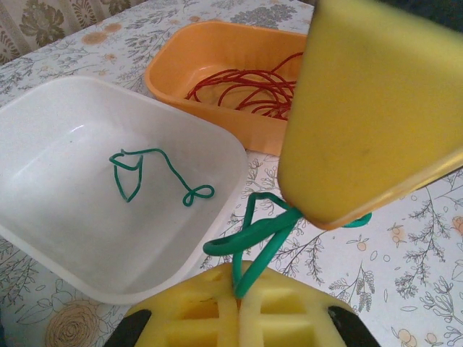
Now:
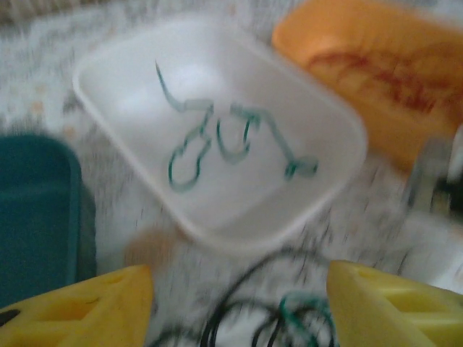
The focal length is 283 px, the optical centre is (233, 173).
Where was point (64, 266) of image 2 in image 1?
out of view
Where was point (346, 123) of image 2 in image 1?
[227, 143]
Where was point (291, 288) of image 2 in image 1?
hidden
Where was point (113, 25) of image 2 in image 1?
out of view
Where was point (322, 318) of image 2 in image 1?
hidden
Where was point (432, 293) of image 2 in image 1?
on the gripper
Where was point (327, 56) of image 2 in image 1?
[209, 81]
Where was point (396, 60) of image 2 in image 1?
[269, 71]
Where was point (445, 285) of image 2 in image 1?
[352, 257]
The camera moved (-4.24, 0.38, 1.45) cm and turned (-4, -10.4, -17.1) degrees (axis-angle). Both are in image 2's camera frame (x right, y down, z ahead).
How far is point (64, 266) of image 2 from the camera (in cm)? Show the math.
In image 1: out of view, so can't triangulate
Depth ≈ 21.9 cm
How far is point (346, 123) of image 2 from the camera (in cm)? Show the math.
In image 1: (227, 143)
Lens distortion: small
Corrected for the turn = (227, 143) rotated by (4, 10.4, 17.1) degrees = (291, 130)
Disparity in x = 291 - 346 = -55 px
Pixels from centre = 291 - 233 = 58 px
Depth = (focal length · move right - pixels from centre · move ahead) / disparity = (283 · (-4.24) - 58 · 1.45) / (-55) = (-1199.92 - 84.1) / (-55) = -1284.02 / (-55) = 23.3 cm
